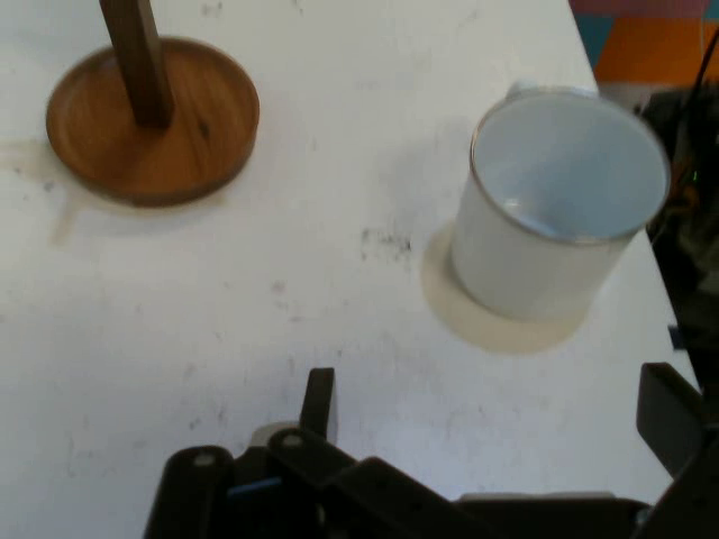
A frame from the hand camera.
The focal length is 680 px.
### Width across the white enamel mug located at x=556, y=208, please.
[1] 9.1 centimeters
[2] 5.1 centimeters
1

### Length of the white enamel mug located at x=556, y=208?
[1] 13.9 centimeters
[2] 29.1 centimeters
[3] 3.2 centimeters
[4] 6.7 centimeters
1

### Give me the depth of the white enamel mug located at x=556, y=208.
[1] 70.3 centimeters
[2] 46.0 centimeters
2

